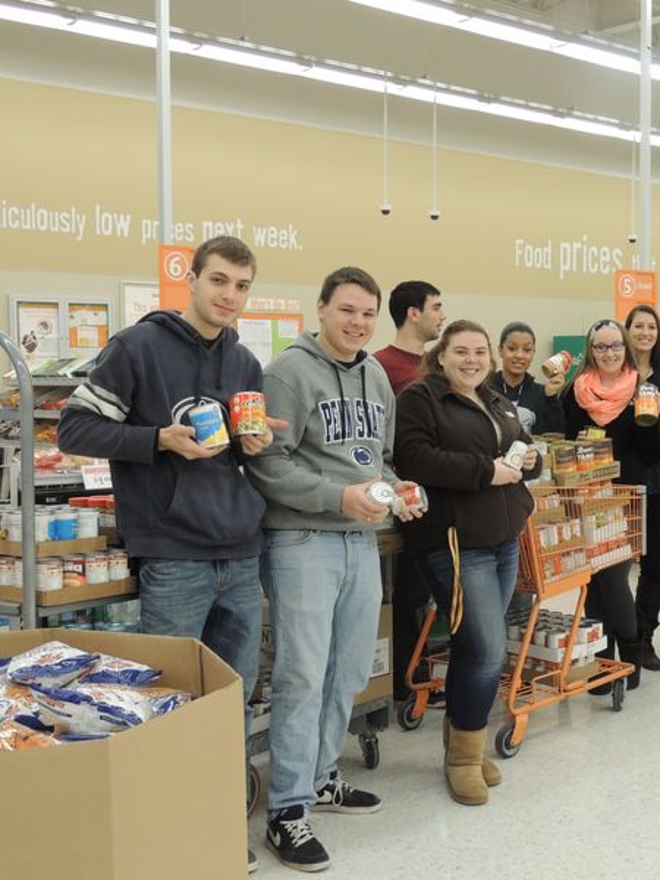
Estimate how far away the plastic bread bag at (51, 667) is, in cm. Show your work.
Edge pixels: (8, 664), (93, 664)
Actual size ≈ 11.8 cm
Size in the image = 93 − 8 = 85 px
Focal length ≈ 1100 px
Depth = focal length × actual size ÷ size in the image = 1100 × 11.8 ÷ 85 = 152.7 cm
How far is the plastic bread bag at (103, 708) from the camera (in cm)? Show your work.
Edge pixels: (35, 701), (188, 701)
Actual size ≈ 19.2 cm
Size in the image = 188 − 35 = 153 px
Depth = focal length × actual size ÷ size in the image = 1100 × 19.2 ÷ 153 = 138.0 cm
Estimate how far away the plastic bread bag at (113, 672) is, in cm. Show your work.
Edge pixels: (80, 675), (158, 680)
Actual size ≈ 11.2 cm
Size in the image = √((158 − 80)² + (680 − 675)²) = 78 px
Depth = focal length × actual size ÷ size in the image = 1100 × 11.2 ÷ 78 = 157.9 cm
